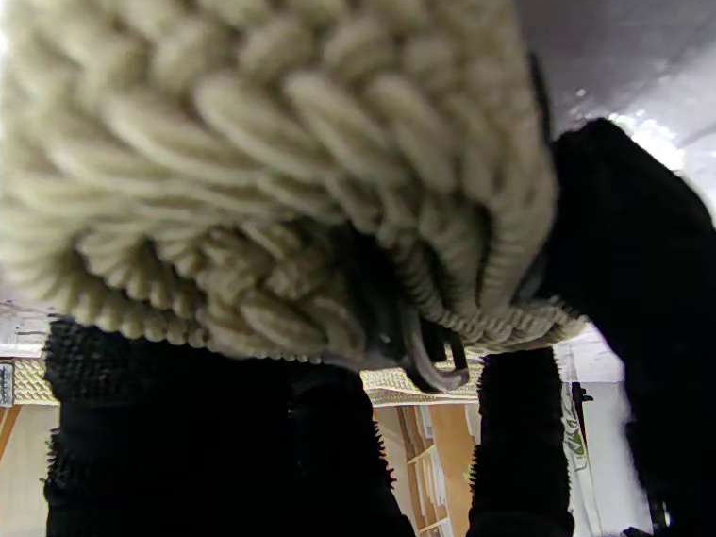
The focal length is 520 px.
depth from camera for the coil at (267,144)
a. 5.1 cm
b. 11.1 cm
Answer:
a
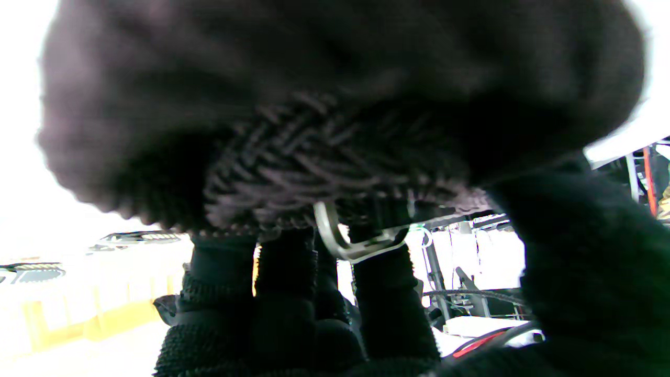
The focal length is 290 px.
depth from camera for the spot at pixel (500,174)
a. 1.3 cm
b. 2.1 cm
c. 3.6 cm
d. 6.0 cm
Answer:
d
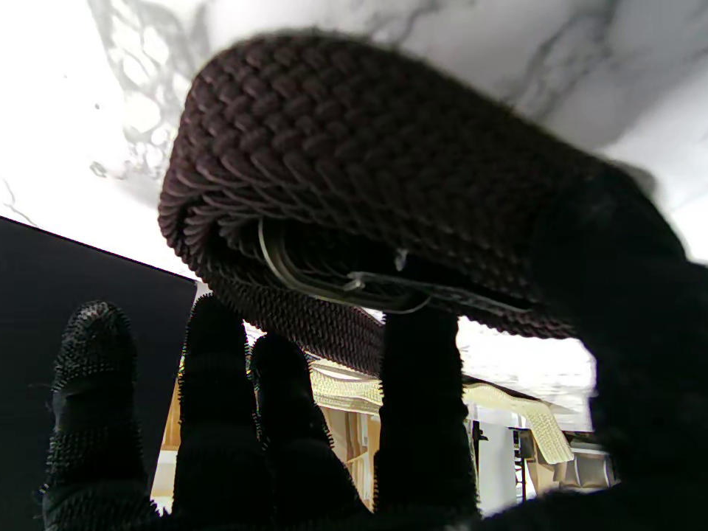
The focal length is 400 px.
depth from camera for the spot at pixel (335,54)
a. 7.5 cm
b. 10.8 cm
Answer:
a
